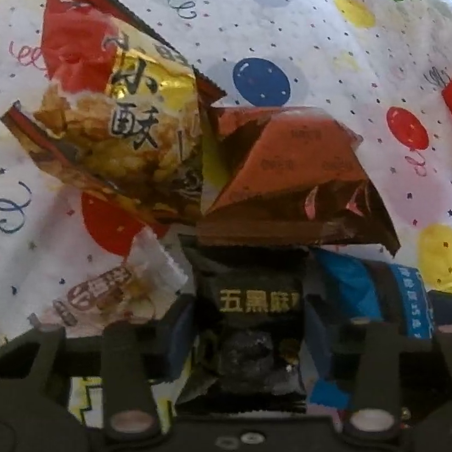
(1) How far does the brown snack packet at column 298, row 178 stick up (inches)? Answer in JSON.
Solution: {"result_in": 2.2}
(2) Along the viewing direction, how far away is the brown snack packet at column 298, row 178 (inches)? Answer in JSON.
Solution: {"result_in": 6.0}
